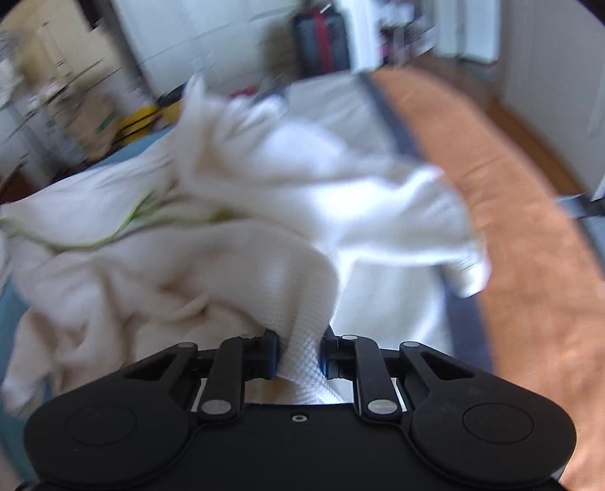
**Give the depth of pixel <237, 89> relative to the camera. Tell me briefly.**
I'd estimate 156.5 centimetres.

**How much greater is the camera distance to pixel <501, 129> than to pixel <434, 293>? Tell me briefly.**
Something like 83.5 centimetres.

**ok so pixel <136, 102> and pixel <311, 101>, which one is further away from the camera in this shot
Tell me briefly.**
Pixel <136, 102> is farther.

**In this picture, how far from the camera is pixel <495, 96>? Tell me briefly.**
That's 119.1 centimetres.

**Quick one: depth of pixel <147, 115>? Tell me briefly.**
Close to 143.2 centimetres.

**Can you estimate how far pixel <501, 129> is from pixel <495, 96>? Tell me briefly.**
roughly 44.9 centimetres

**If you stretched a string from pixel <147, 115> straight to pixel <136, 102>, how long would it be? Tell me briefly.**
Straight line: 19.6 centimetres.

